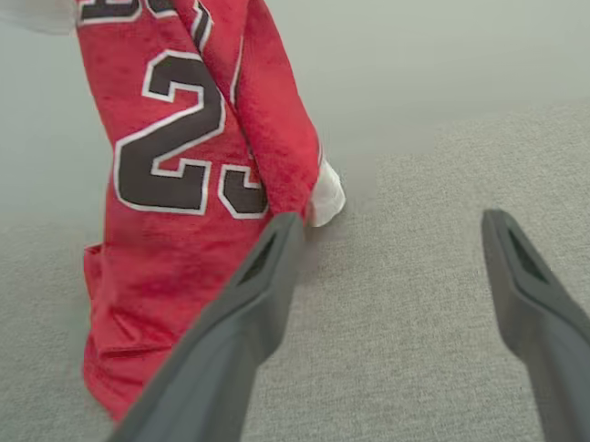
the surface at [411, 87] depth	71 cm.
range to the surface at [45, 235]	45 cm.
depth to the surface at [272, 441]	21 cm.
